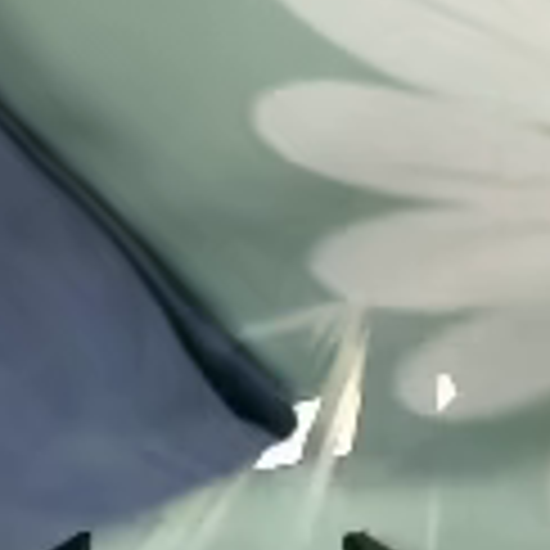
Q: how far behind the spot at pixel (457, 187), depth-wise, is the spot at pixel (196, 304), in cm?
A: It's 3.6 centimeters deeper.
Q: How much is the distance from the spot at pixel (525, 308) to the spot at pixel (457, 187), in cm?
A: About 2.1 centimeters, straight-line.
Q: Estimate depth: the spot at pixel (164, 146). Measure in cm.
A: About 15.6 centimeters.
